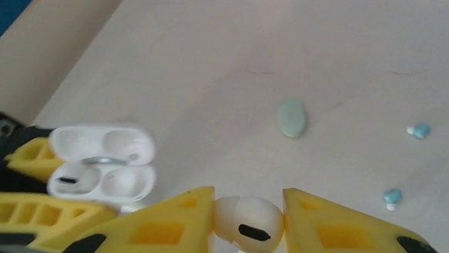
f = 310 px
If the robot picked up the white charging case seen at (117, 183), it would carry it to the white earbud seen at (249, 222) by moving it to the right in the frame.
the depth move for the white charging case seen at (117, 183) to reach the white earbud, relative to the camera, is closer
